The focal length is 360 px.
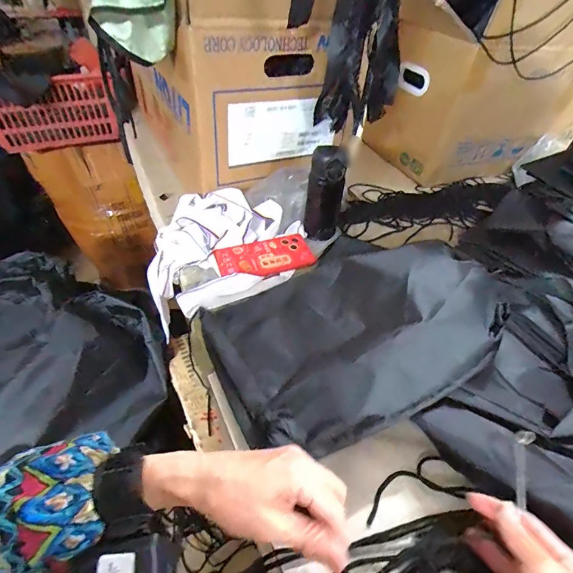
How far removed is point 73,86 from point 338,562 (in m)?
1.04

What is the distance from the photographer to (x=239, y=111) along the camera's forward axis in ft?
1.84

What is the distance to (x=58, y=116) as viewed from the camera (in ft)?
2.83

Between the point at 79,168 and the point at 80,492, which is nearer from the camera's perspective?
the point at 80,492

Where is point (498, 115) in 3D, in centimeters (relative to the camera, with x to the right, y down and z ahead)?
(43.7, -35.3, 74.8)

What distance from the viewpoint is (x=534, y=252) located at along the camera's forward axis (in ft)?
1.84

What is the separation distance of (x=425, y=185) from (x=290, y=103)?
0.41 m

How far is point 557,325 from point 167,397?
2.223ft

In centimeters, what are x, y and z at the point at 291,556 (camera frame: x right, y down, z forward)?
(0.4, 24.1, 32.2)

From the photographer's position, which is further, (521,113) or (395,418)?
(521,113)

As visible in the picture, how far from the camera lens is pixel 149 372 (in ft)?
2.47

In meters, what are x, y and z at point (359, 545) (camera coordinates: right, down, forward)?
(0.066, 0.236, 0.329)

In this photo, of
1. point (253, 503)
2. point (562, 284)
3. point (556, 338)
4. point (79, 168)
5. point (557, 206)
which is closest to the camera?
point (253, 503)

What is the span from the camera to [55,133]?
908 mm

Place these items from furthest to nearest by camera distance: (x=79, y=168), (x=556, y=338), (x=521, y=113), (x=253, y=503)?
(x=79, y=168), (x=521, y=113), (x=556, y=338), (x=253, y=503)

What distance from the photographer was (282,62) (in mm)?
544

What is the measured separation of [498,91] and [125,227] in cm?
103.4

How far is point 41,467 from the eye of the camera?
265mm

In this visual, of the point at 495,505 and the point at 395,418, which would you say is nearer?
the point at 495,505

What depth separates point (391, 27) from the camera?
23.95 inches

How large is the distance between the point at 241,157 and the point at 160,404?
0.51 metres

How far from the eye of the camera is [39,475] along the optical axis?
0.863 feet

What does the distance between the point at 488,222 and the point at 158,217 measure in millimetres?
629
